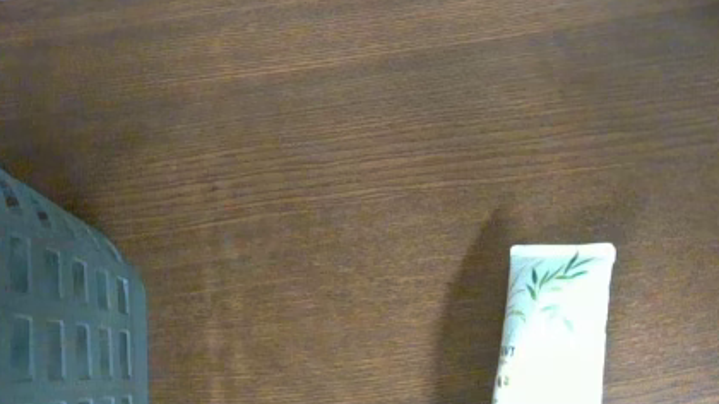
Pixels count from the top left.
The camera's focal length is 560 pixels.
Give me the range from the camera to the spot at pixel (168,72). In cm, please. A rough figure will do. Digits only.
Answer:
44
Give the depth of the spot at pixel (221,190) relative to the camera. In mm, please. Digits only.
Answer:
399
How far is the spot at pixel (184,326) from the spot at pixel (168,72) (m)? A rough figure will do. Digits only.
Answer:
0.19
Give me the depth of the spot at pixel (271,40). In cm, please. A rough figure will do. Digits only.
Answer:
43
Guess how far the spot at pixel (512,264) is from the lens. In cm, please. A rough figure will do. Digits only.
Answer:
33
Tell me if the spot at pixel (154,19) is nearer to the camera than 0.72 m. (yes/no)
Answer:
Yes.
